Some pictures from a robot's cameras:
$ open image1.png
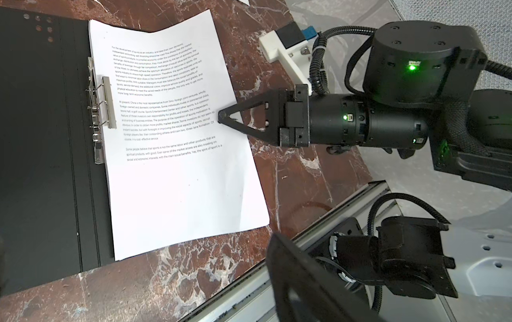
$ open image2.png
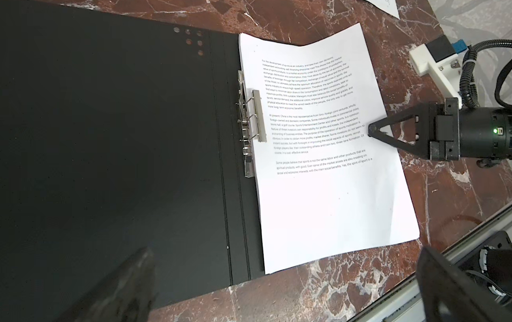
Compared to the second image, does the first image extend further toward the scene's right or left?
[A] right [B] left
[A] right
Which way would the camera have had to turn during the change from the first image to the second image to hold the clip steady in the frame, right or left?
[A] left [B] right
[B] right
